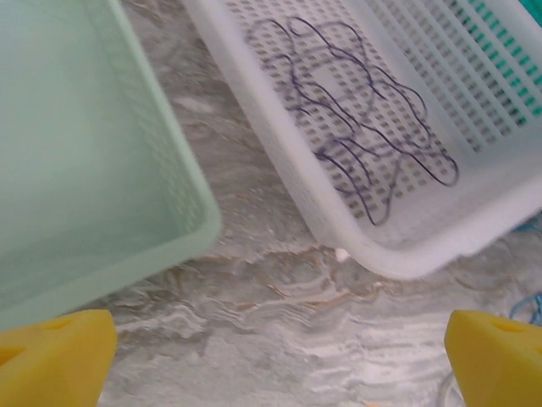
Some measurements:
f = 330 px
Operator: If a printed copy of the photo were rotated by 180 degrees twice, where would the white basket at <437, 46> be, left or right?
A) left
B) right
Robot: B)
Operator: Suppose a fan blew on the white basket at <437, 46> from the side that faces away from the centre of the picture. Which way would it get pushed, right or left?
A) left
B) right
Robot: A)
